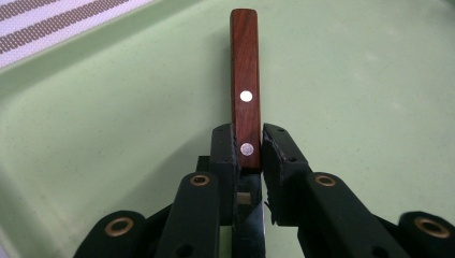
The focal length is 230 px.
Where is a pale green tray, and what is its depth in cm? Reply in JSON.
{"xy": [116, 100], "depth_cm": 12.6}
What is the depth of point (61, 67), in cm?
12.5
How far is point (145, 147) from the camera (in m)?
0.119
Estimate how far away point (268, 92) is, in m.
0.148
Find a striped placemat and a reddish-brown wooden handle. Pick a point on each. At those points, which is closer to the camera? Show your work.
Striped placemat: at (40, 23), depth ≈ 14.0 cm
Reddish-brown wooden handle: at (244, 16), depth ≈ 11.6 cm
Compare the depths: 11.6 < 14.0
Closer to the camera: reddish-brown wooden handle
